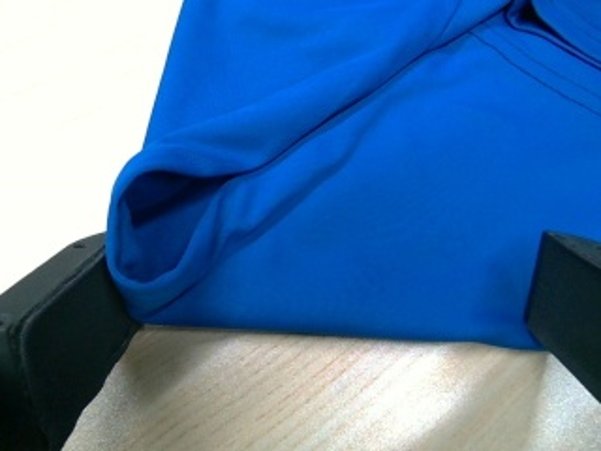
Pixel (333, 66) and pixel (83, 265): which is further from the camera?
=> pixel (333, 66)
Find the depth of pixel (521, 200). I need it in centimetres. Roughly is fine. Number only.
=> 10
Estimate the real-world distance between the cloth near (421, 188) and pixel (333, 66). I need it in centimetres. Roughly is fine. Number only.
=> 4
i need the depth for pixel (479, 232)
I need it in centimetres. Roughly is fine. Number only.
=> 9
Please tell me the depth of the cloth near (421, 188) as seen from the camera. I need it in centimetres. Roughly is fine. Number only.
=> 10
Pixel (355, 248) is less than 20 cm from camera, true? True or false?
=> True
